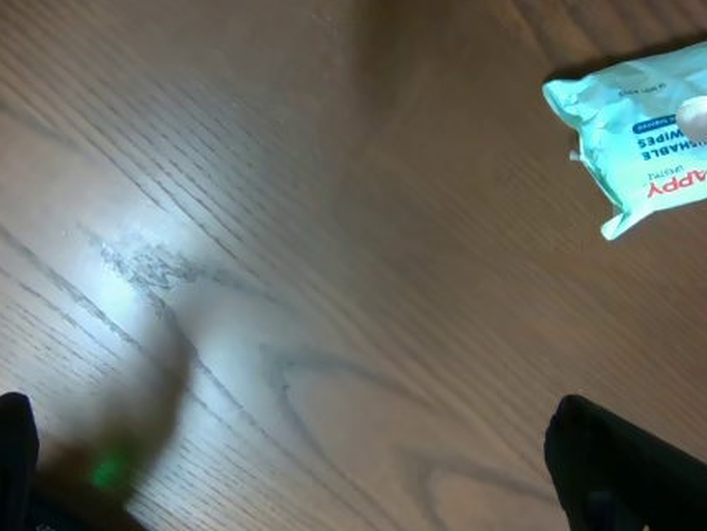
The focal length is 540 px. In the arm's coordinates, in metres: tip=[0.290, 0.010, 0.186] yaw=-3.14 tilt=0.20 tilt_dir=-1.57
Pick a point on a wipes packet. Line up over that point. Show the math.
Wipes packet: at (691, 118)
Spot straight below the gripper: (288, 203)
Error right in the image ~ 0.180 m
Error up in the image ~ 0.049 m
Image right, in the arm's axes = (cos(yaw), sin(yaw)) = (cos(-3.14), sin(-3.14)) = (-1.000, -0.002)
Image up, in the arm's axes = (-sin(yaw), cos(yaw)) = (0.002, -1.000)
Move = error right * image right + error up * image up = 0.180 * (-1.000, -0.002) + 0.049 * (0.002, -1.000) = (-0.180, -0.049) m
Target = tip + move = (0.290, 0.010) + (-0.180, -0.049) = (0.110, -0.039) m
Distance to move = sqrt((-0.180)**2 + (-0.049)**2) = 0.187 m
Lined up before moving (within 0.02 m)? 0.187 >= 0.02, so no
